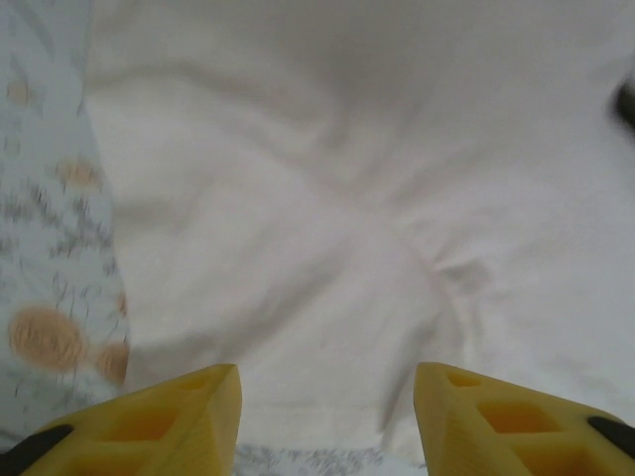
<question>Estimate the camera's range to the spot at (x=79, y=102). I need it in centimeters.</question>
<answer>approx. 16.5 cm</answer>
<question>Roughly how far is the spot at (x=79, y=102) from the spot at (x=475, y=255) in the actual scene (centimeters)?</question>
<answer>approx. 19.3 cm</answer>
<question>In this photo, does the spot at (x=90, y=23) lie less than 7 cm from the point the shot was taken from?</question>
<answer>no</answer>
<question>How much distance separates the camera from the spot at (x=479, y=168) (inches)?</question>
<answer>approx. 6.9 in</answer>
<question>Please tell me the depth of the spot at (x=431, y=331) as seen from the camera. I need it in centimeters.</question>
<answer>approx. 20.0 cm</answer>
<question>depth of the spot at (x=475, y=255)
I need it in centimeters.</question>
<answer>approx. 18.8 cm</answer>
